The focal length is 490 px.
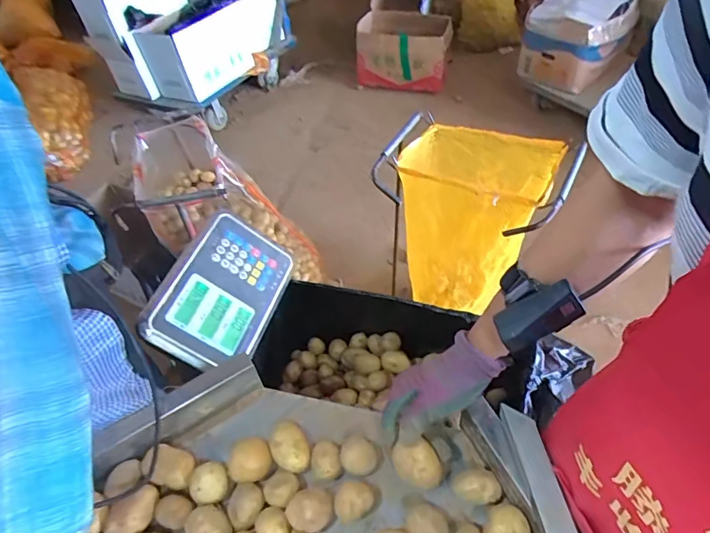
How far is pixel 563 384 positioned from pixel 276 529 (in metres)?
0.475

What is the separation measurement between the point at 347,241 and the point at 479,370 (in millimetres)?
1397

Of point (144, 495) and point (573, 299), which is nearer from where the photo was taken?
point (573, 299)

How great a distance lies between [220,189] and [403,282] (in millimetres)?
826

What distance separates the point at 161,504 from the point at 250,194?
768 mm

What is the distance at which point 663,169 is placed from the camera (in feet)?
0.971

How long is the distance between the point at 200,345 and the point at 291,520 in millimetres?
291

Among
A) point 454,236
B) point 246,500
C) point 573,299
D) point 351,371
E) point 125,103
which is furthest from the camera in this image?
point 125,103

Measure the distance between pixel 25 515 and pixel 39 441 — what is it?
5.0 cm

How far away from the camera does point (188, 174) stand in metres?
1.238

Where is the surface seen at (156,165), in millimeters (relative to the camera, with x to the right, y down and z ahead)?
(-479, -244, 1206)

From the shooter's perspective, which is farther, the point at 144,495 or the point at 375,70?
the point at 375,70

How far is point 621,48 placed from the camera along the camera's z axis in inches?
71.53

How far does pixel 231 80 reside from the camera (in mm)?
2419

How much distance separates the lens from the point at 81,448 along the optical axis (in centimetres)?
37.6

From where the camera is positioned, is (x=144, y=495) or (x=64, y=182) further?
(x=64, y=182)

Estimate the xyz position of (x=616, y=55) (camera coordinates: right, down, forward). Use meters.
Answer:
(1.002, -0.806, 1.833)

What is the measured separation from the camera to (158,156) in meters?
1.218

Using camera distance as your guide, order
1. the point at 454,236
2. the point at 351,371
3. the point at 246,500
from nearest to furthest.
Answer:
the point at 246,500
the point at 351,371
the point at 454,236

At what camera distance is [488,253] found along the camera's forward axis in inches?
38.24

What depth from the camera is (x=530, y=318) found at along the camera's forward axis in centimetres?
39.5

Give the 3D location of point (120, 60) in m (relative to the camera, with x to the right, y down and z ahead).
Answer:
(-1.105, -0.971, 2.360)

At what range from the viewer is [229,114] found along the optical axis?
242.6 cm
